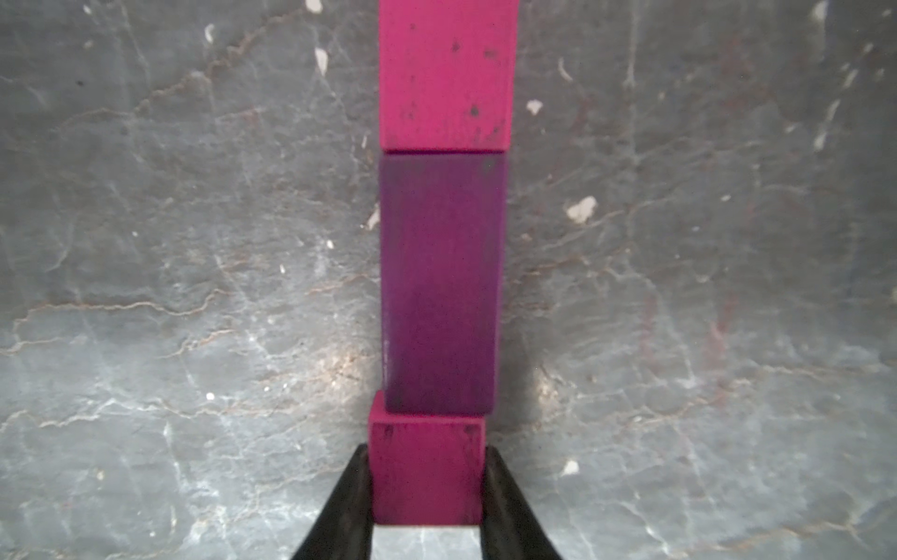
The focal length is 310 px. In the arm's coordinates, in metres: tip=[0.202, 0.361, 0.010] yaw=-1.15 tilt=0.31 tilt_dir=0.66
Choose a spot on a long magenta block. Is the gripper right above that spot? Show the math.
Long magenta block: pixel (425, 451)
Spot straight below the gripper: (434, 459)
Offset right in the image ≈ -0.002 m
Offset up in the image ≈ 0.012 m
Image right, in the arm's axes = (cos(yaw), sin(yaw)) = (cos(-1.15), sin(-1.15)) = (0.408, -0.913)
Image up, in the arm's axes = (-sin(yaw), cos(yaw)) = (0.913, 0.408)
Move = offset right × image right + offset up × image up = -0.002 × (0.408, -0.913) + 0.012 × (0.913, 0.408) = (0.010, 0.007) m
New position = tip + move = (0.202, 0.361) + (0.010, 0.007) = (0.212, 0.368) m
Length of the move = √(0.010² + 0.007²) = 0.012 m
Lined up (within 0.02 m)? 0.012 < 0.02, so yes
